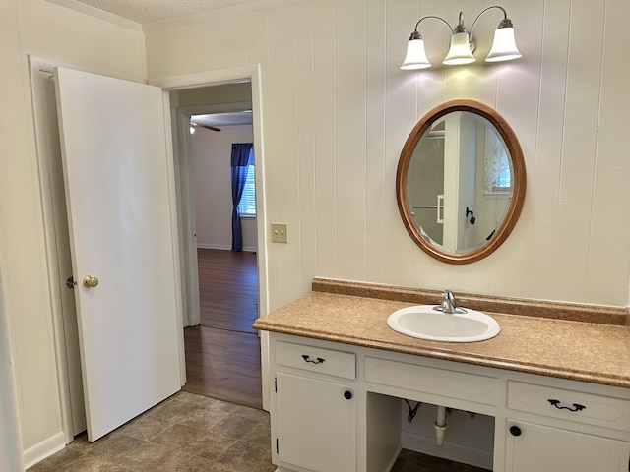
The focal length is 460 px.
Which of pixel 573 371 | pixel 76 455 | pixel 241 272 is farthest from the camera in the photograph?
pixel 241 272

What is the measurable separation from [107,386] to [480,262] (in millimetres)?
2135

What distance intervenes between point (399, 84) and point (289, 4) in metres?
0.76

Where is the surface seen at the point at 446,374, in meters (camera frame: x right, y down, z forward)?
(0.50, 0.53, 1.73)

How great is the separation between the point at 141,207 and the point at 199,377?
140cm

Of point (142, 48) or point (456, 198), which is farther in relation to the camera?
point (142, 48)

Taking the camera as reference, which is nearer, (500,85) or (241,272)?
(500,85)

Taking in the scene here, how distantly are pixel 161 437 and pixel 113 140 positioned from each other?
1.71 m

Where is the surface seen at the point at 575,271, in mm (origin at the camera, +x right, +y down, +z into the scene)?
(1131, 156, 1983)

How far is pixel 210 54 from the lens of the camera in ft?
8.84

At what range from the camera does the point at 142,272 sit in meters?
2.79

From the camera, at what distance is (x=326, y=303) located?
91.7 inches

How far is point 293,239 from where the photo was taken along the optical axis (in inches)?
102

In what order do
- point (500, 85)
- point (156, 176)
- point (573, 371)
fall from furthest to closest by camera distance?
point (156, 176) → point (500, 85) → point (573, 371)

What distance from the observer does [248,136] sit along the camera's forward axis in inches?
341

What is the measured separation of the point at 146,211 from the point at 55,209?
0.50m

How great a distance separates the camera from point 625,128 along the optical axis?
72.6 inches

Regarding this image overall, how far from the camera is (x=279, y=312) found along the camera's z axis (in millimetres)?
2182

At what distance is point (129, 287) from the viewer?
2709 millimetres

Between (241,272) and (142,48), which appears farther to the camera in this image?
(241,272)

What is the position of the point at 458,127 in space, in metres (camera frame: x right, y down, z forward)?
(0.67, -0.51, 2.14)

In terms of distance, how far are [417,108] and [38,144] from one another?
6.31ft

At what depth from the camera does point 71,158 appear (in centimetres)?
236
